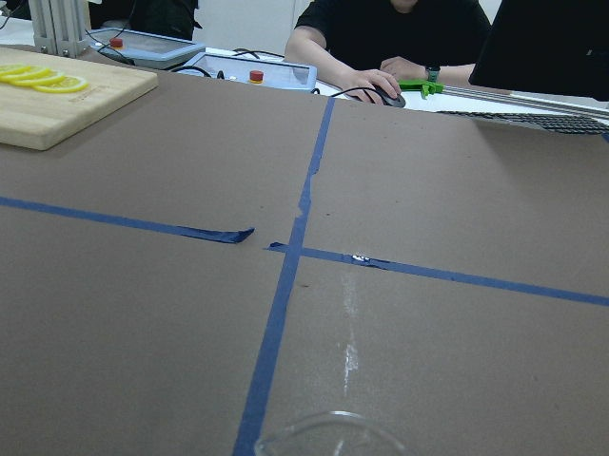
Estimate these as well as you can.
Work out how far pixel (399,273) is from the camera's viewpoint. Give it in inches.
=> 12.1in.
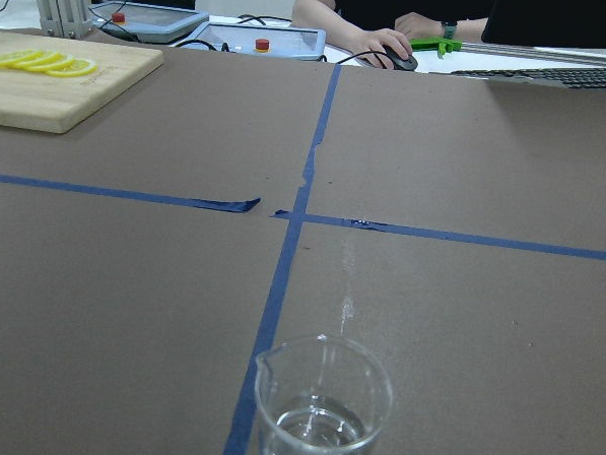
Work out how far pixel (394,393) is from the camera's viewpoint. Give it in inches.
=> 9.4in.
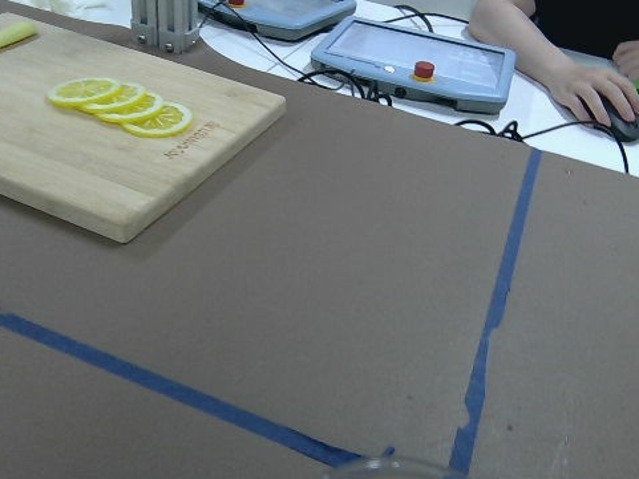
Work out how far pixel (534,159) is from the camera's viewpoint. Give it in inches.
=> 22.5in.
